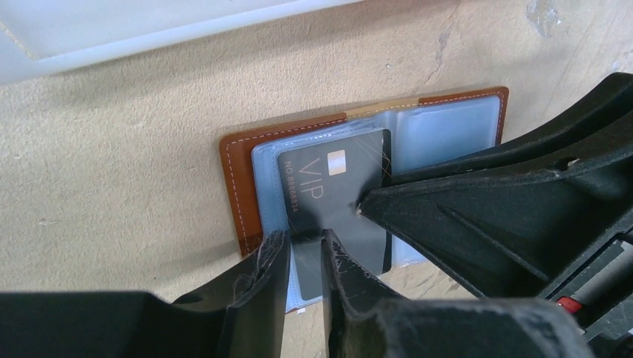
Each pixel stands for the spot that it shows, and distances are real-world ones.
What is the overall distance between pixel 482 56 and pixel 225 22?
0.501 feet

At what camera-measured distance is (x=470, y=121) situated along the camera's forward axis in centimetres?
17.7

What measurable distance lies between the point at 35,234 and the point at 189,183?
0.174 ft

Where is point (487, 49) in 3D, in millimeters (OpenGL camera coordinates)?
(95, 75, -181)

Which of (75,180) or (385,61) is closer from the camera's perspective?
(75,180)

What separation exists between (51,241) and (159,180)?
0.136 ft

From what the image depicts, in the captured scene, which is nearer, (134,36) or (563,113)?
(134,36)

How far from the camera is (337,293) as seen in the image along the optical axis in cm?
7.5

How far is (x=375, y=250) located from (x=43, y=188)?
148 mm

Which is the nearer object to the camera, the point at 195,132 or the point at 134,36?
the point at 134,36

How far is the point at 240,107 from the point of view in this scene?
0.421ft

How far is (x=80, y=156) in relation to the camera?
109mm

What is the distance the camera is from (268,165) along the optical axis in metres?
0.14

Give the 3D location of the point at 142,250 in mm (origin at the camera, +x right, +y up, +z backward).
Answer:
(-73, -28, -129)

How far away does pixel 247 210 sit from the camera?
0.472 ft

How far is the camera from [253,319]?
6.6 cm

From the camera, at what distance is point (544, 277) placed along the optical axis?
124 millimetres

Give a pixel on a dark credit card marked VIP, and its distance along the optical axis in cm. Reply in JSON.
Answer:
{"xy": [336, 183], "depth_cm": 15.3}
